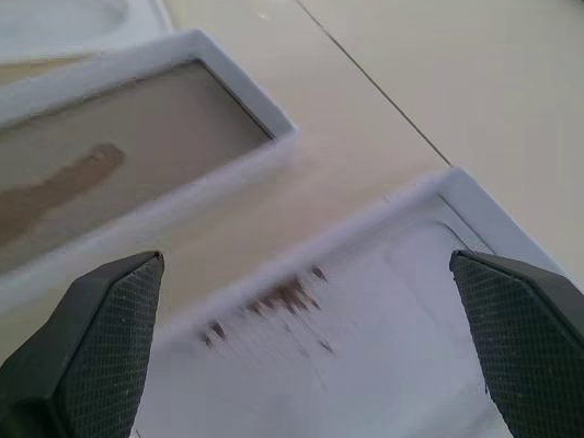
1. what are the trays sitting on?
a pale beige tabletop with a seam
2. From where the camera is, is pixel (281,216) the more distant one compared to the spot at (353,357)? Yes or no?
yes
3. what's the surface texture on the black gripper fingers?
fine ridged grid
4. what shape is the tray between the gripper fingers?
It looks rectangular, with straight raised edges.
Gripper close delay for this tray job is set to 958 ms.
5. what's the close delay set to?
958 ms
